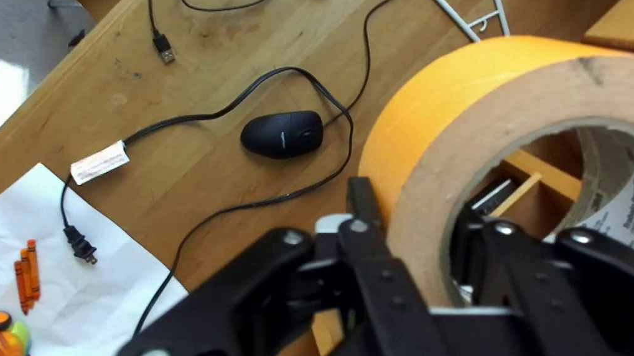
Measured horizontally, which is nearer the left border of the photo: the tape or the black mouse?
A. the tape
B. the black mouse
Answer: B. the black mouse
To slide the tape toward the black mouse, which way do I push it, left or right, from the camera's view?
A. left
B. right
Answer: A. left
If the tape were put where the black mouse is and the black mouse where the tape is, would the black mouse be moving toward the camera?
A. yes
B. no
Answer: A. yes
A rangefinder aimed at the black mouse accidentally measured the tape instead. Is the resulting reading for the black mouse too low or too high?
A. too low
B. too high
Answer: A. too low
